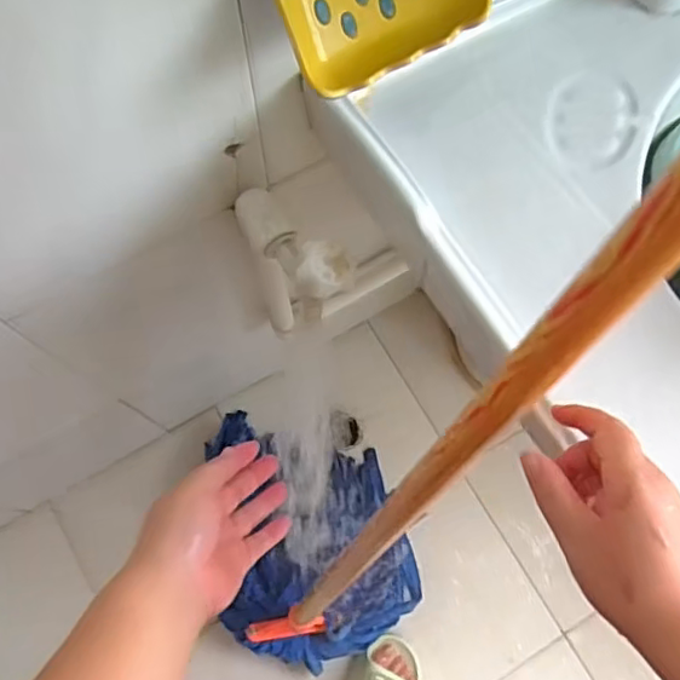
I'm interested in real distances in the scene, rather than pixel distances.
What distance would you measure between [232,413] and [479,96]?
2.612 ft

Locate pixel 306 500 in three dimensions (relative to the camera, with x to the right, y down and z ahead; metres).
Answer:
(-0.040, 0.193, 0.860)

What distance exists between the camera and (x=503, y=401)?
39.7cm

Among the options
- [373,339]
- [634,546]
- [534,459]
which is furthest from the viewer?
[373,339]

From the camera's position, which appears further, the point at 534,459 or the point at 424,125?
the point at 424,125

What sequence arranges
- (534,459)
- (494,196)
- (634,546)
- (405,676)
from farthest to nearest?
1. (405,676)
2. (494,196)
3. (534,459)
4. (634,546)

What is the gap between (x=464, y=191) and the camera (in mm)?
518

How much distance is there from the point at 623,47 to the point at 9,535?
1.09 m

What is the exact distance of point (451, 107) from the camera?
0.53 metres

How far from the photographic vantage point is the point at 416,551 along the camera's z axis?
1.17 metres

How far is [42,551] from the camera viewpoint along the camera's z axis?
1.15 metres

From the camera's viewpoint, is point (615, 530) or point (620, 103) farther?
point (620, 103)

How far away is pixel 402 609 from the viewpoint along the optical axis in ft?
3.67

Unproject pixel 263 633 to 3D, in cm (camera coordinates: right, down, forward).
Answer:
(-11.2, 42.6, 103.6)

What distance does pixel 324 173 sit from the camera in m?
0.65

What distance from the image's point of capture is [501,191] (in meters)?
0.52

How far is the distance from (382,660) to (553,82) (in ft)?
2.87

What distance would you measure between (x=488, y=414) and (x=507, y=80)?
27.5 cm

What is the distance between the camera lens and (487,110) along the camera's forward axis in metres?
0.53

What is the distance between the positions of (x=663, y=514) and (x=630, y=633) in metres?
0.06

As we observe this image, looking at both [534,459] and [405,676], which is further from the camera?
[405,676]

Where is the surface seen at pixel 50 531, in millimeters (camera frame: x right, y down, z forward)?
(-469, 311, 1155)

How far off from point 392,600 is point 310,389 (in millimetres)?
366
